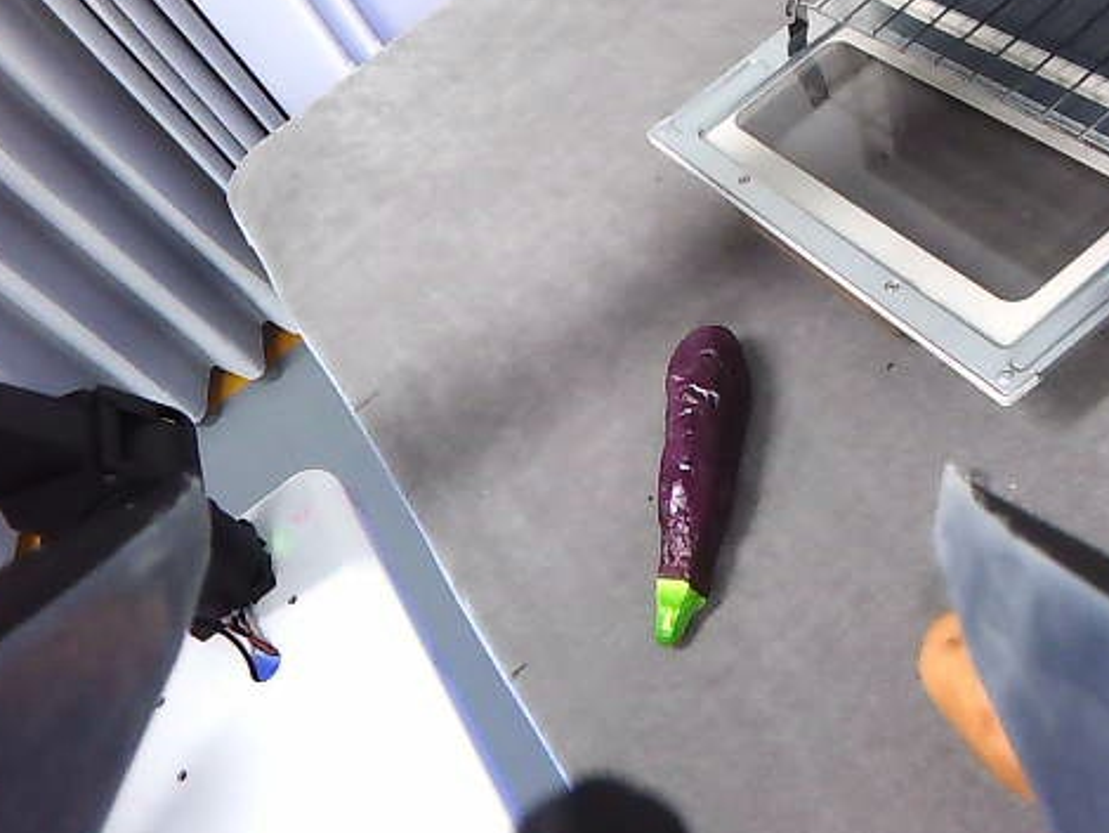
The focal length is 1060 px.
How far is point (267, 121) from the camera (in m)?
1.598
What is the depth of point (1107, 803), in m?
0.100
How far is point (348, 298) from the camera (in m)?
0.750
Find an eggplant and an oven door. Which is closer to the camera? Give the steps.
Eggplant: pixel (699, 466), depth ≈ 52.9 cm
Oven door: pixel (947, 220), depth ≈ 59.4 cm
Comparison: 52.9 < 59.4
Closer to the camera: eggplant
